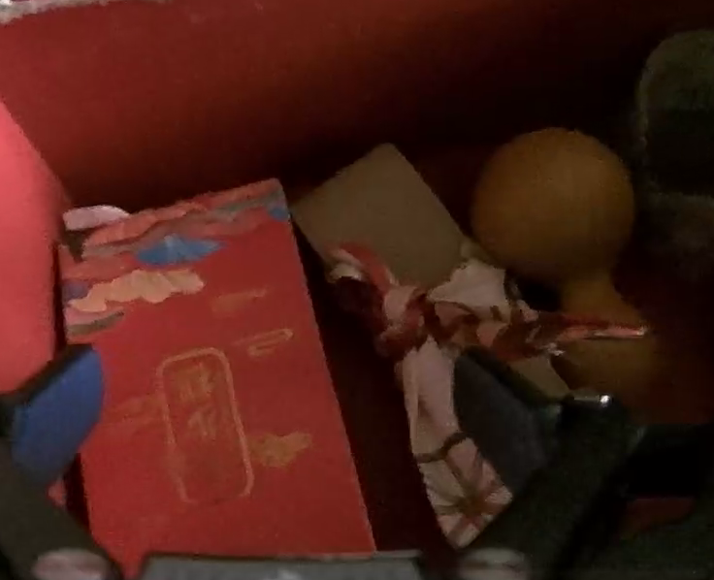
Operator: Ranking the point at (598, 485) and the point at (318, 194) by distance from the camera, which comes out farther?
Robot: the point at (318, 194)
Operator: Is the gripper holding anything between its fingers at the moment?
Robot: No, the gripper's fingers are open and nothing appears to be held between them.
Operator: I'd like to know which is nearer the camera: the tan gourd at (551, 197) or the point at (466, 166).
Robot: the tan gourd at (551, 197)
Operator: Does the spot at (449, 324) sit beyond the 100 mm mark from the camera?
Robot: yep
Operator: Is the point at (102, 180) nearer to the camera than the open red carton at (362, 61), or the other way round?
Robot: the open red carton at (362, 61)
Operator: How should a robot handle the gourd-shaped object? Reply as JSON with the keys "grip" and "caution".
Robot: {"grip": "close gently around the narrow waist", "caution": "avoid squeezing hard, as the rounded surface may slip or crack"}
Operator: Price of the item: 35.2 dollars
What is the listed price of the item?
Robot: 35.2 dollars
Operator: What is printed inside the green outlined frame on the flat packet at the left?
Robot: The outlined frame is gold rather than green, and it has faint gold character-like markings inside.
